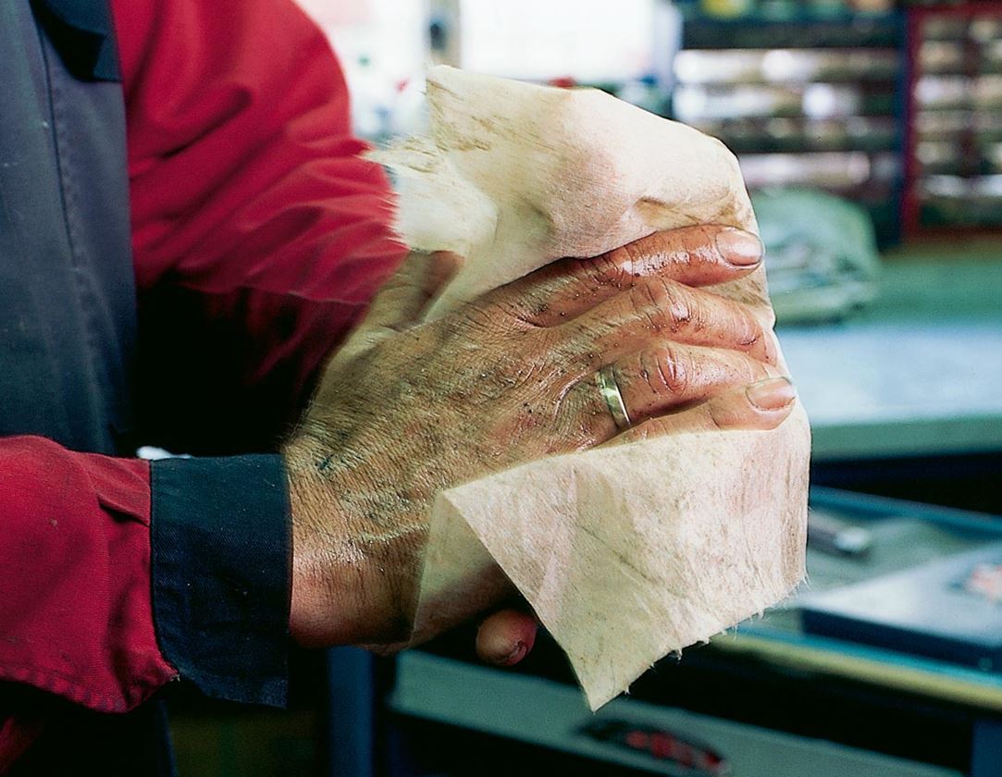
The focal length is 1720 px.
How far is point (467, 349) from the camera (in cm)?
61.1
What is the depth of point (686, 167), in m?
0.60
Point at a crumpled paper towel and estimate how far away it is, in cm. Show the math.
Pixel: (607, 501)
Opposite edges: (527, 86), (657, 657)
Size in pixels = sqrt((657 - 527)**2 + (657 - 86)**2) = 586 px
True size ~ 20.0 cm
Depth = focal length * true size / size in pixels = 1720 * 20.0 / 586 = 58.7 cm
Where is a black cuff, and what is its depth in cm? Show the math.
Pixel: (222, 573)
Opposite edges: (213, 460), (234, 700)
Size in pixels = sqrt((234 - 213)**2 + (700 - 460)**2) = 241 px
True size ~ 8.0 cm
Depth = focal length * true size / size in pixels = 1720 * 8.0 / 241 = 57.1 cm
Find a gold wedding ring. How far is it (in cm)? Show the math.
Pixel: (612, 397)
Opposite edges: (602, 367), (624, 427)
Size in pixels = sqrt((624 - 602)**2 + (427 - 367)**2) = 64 px
True size ~ 2.2 cm
Depth = focal length * true size / size in pixels = 1720 * 2.2 / 64 = 59.1 cm
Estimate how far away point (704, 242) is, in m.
0.62
